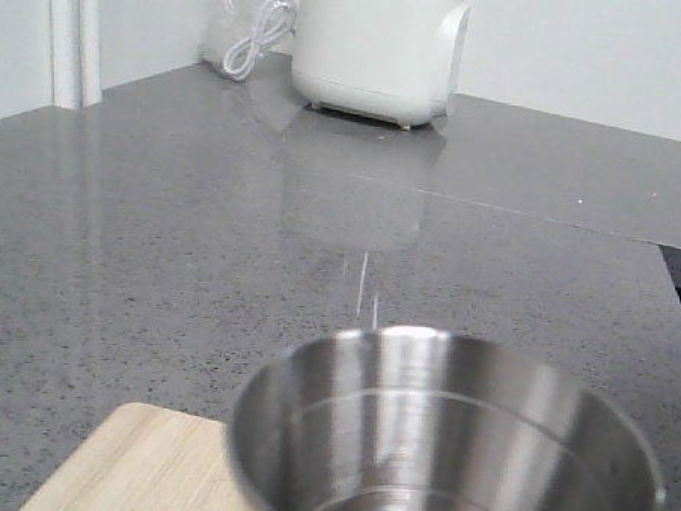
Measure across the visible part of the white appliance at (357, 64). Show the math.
Actual size ≈ 20.2 cm
Endpoints: (293, 64), (458, 64)
Apparent size = 458 − 293 = 165 px
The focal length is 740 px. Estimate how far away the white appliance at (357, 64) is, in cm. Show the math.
Depth = focal length × actual size ÷ apparent size = 740 × 20.2 ÷ 165 = 90.6 cm
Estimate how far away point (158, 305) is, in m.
0.444
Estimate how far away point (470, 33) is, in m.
1.160
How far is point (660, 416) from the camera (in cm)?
43.9
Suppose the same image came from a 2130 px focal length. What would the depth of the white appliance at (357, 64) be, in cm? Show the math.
Depth = focal length × actual size ÷ apparent size = 2130 × 20.2 ÷ 165 = 260.8 cm
